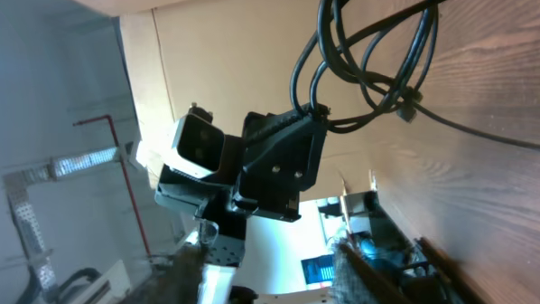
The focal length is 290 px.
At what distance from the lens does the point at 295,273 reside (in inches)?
140.02

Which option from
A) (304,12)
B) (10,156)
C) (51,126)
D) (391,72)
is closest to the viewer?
(391,72)

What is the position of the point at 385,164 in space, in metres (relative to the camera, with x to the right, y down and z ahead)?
(0.325, 0.034, 0.823)

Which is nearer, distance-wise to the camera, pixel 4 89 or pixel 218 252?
pixel 218 252

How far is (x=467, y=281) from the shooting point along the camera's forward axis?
466mm

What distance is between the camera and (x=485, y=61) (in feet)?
1.024

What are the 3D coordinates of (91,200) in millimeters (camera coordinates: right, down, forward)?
(-1715, 466, 2821)

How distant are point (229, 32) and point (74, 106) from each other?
2.798 meters

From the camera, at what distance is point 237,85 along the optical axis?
3.476 feet

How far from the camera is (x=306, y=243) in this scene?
3.505 meters

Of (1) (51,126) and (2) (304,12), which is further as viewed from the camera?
(1) (51,126)

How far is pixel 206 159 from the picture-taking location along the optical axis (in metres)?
0.246

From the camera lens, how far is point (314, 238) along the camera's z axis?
3488mm

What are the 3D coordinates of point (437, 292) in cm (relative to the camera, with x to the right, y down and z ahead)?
(28.5, 23.9, 49.4)

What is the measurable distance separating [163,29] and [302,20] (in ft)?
1.655

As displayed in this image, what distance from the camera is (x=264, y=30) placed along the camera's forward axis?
102.5cm

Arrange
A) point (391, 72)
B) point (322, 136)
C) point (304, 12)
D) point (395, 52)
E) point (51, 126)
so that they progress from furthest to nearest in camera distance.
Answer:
point (51, 126) → point (304, 12) → point (391, 72) → point (395, 52) → point (322, 136)

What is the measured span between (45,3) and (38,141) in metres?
1.604

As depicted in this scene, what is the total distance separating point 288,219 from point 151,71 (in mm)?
1011

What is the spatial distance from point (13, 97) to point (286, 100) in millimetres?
2566

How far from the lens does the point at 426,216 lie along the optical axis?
582mm

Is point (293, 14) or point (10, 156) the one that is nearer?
point (293, 14)

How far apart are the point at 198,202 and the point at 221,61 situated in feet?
2.702
